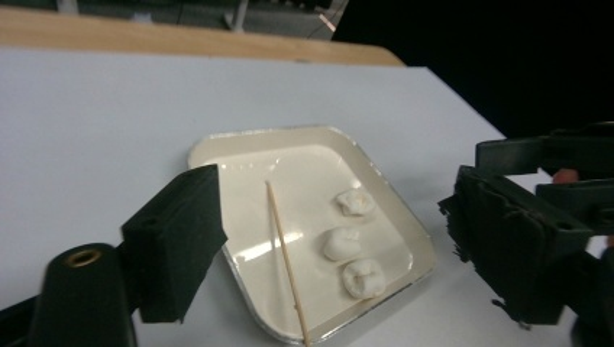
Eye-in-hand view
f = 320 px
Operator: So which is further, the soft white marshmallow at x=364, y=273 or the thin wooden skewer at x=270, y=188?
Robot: The thin wooden skewer.
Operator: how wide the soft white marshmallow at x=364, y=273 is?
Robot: ~2.6 cm.
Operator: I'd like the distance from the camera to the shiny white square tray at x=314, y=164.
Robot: ~27.2 cm.
